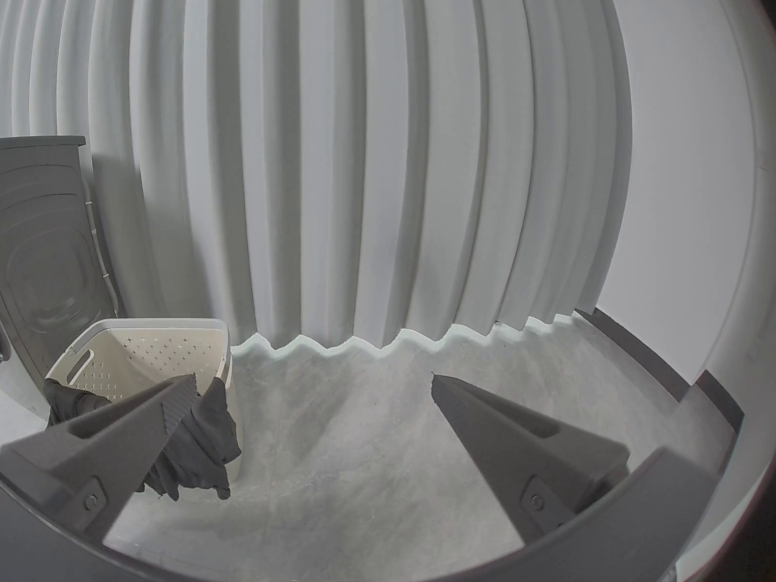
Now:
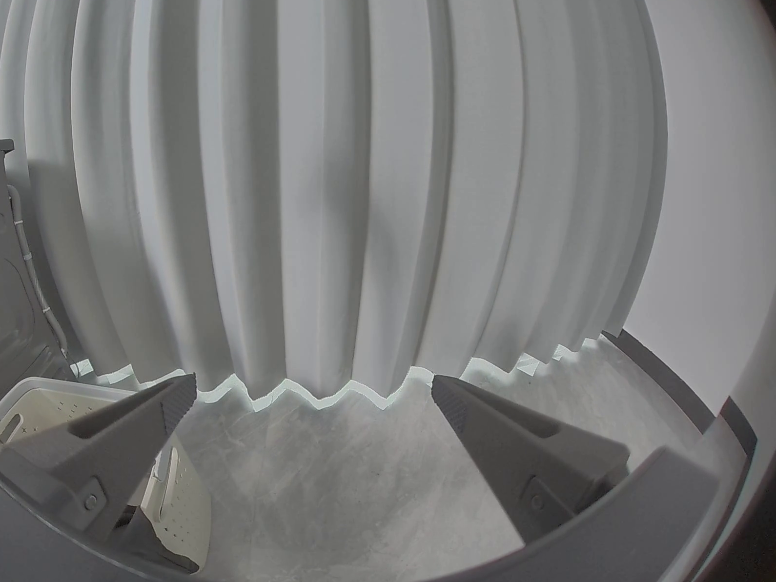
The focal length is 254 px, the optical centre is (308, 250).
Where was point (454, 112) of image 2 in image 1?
[428, 126]
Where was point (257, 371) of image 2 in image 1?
[279, 324]
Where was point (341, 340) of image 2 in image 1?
[344, 298]
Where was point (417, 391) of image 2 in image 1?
[406, 347]
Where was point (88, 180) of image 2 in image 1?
[150, 173]
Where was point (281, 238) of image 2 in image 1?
[300, 219]
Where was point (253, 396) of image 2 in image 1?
[274, 346]
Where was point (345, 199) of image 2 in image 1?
[347, 190]
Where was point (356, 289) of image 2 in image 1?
[356, 258]
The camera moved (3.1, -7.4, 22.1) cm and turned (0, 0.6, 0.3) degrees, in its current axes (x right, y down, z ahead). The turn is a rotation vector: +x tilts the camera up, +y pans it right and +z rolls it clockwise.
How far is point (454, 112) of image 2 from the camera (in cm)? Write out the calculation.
Same point in image 1: (428, 126)
Lens distortion: too large to triangulate
Depth ≈ 51.8 cm
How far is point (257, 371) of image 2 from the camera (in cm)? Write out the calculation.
Same point in image 1: (279, 324)
Lens distortion: too large to triangulate
Depth ≈ 67.6 cm
